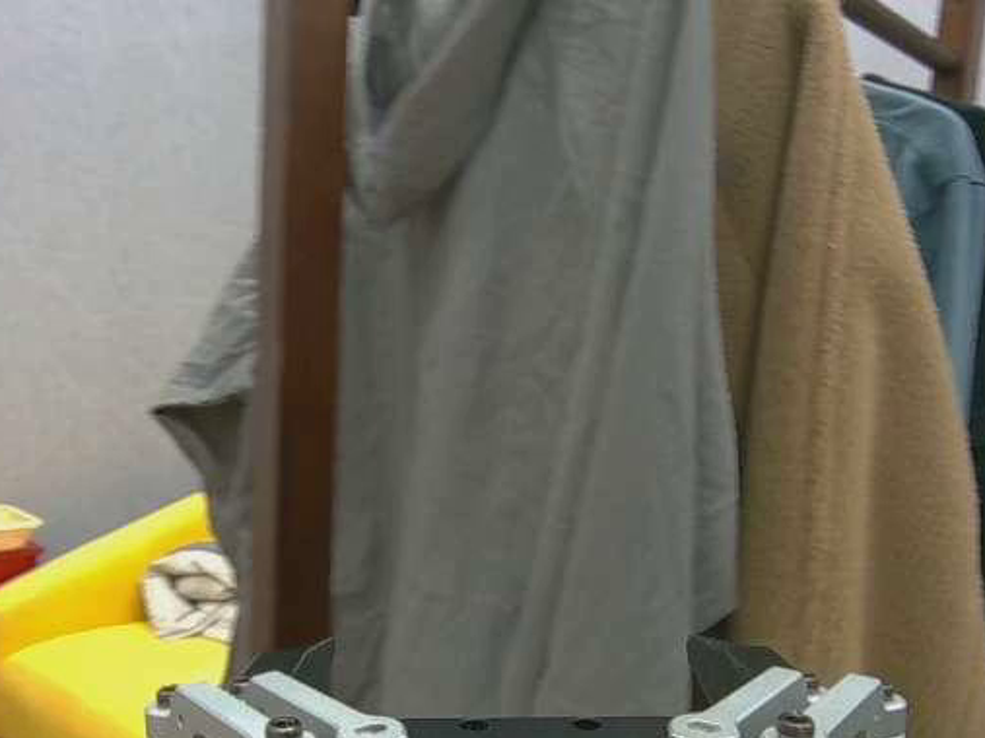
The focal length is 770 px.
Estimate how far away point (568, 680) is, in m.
0.286
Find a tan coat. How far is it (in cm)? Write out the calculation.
Pixel: (861, 552)
Edge pixels: (744, 479), (968, 453)
Apparent size = √((968 - 744)² + (479 - 453)²) = 226 px
Physical size ≈ 10.0 cm
Depth = focal length × physical size / apparent size = 770 × 10.0 / 226 = 34.1 cm
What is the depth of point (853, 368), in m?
0.315
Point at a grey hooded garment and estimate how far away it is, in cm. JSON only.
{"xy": [537, 457], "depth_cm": 33.9}
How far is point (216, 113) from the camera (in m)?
2.173
